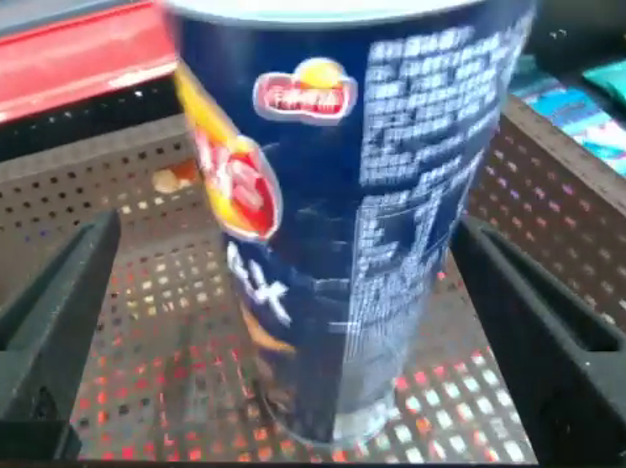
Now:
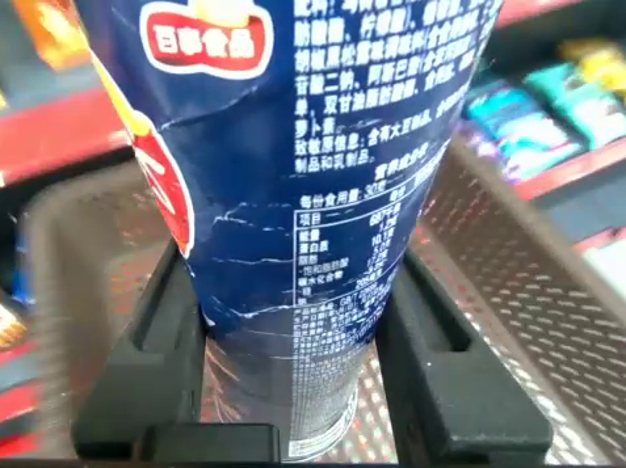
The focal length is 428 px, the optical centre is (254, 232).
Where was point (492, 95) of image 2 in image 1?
[543, 95]
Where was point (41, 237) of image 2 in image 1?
out of view
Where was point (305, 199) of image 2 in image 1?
moved
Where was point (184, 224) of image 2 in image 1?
on the gripper
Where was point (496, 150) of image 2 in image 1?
hidden
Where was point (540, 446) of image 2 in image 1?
on the gripper
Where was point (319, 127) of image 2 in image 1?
moved
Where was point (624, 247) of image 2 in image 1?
out of view
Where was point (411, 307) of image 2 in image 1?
on the gripper
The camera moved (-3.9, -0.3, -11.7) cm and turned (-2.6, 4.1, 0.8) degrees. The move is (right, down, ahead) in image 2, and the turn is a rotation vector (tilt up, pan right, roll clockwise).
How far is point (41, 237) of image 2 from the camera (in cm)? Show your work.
Match in image 1: out of view, so can't triangulate
Depth by eye ≈ 33.0 cm
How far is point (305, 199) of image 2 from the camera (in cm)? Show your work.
Match in image 1: it moved, so can't triangulate
Depth by eye ≈ 5.8 cm
